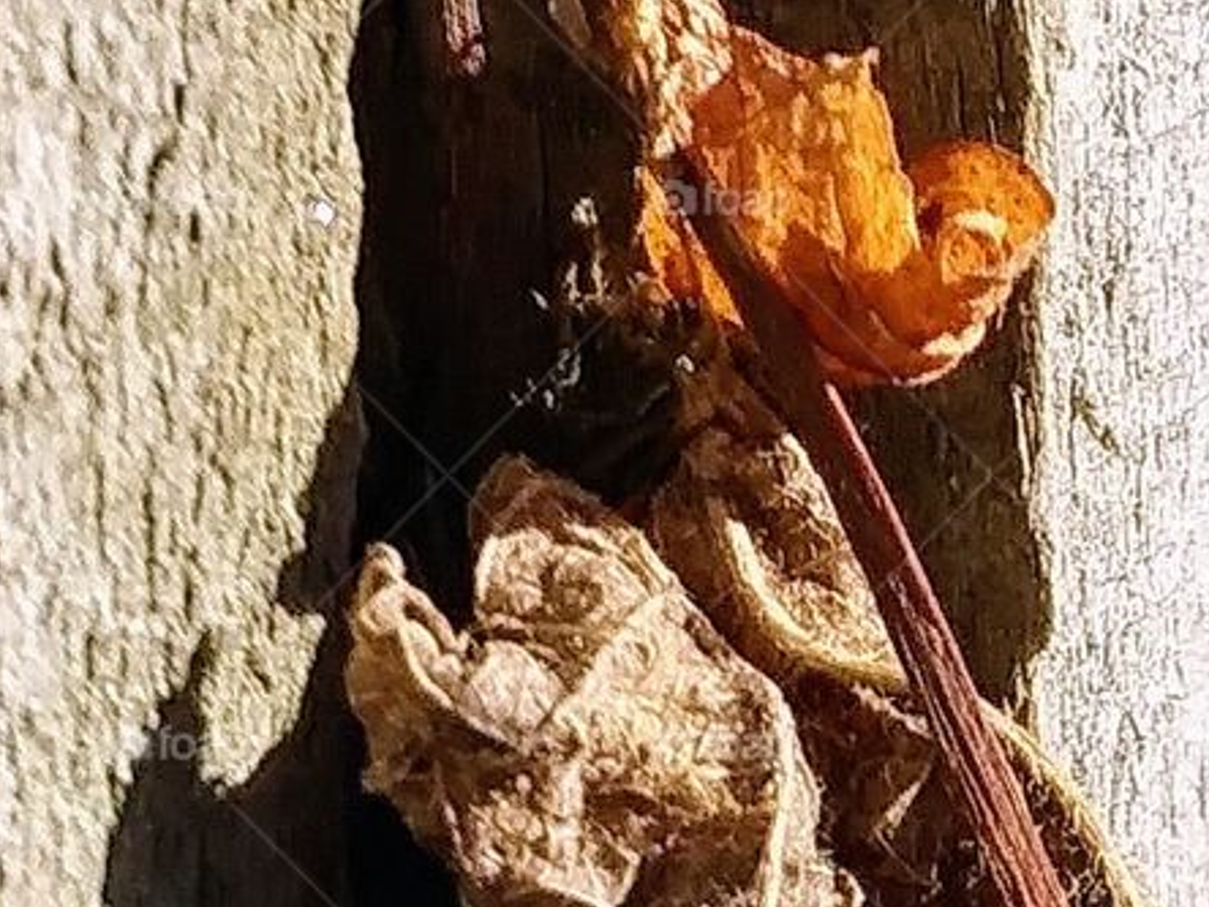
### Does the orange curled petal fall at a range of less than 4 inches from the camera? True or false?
False

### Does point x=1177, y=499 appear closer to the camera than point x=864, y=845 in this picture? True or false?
False

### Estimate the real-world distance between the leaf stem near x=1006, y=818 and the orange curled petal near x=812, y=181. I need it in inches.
0.8 inches

